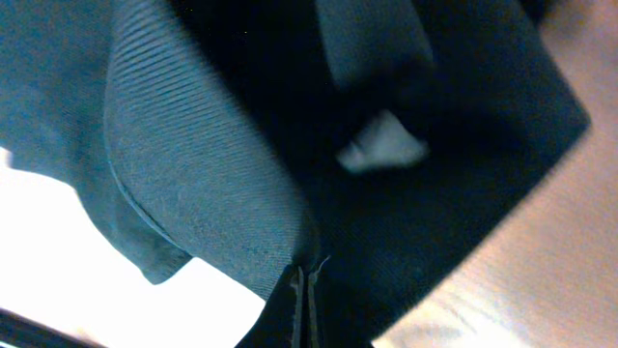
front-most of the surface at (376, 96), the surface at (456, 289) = the surface at (376, 96)
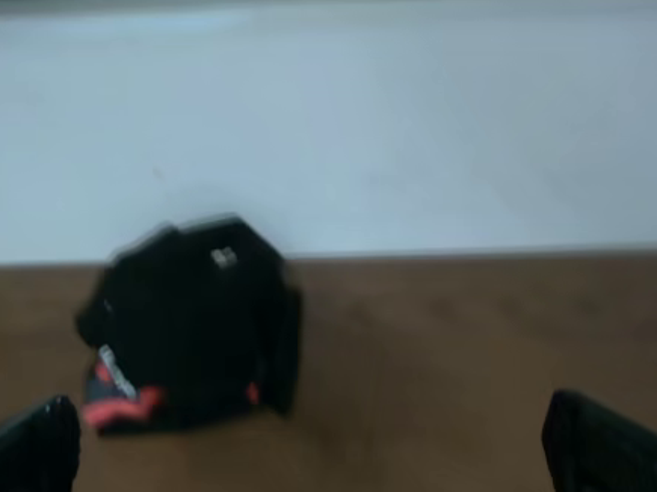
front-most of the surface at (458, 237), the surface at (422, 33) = the surface at (422, 33)
